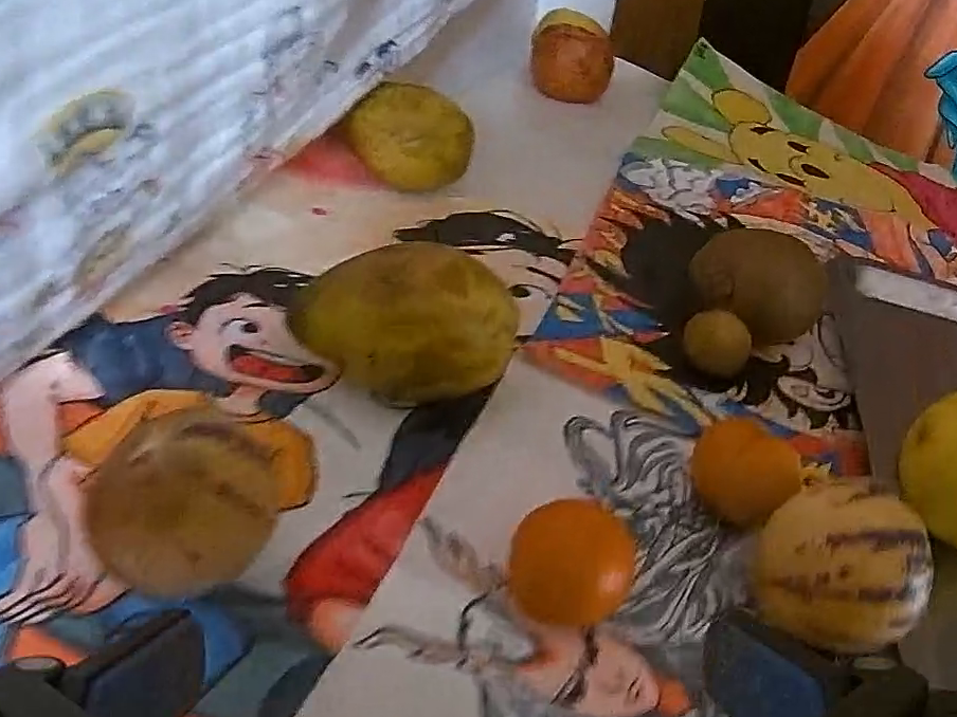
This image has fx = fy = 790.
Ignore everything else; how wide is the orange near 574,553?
Around 3.3 centimetres, I'd say.
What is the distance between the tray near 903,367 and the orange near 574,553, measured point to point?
Best guess: 24.1 centimetres.
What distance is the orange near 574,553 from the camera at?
I'd estimate 19.5 centimetres.
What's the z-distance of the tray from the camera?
That's 33.5 centimetres.
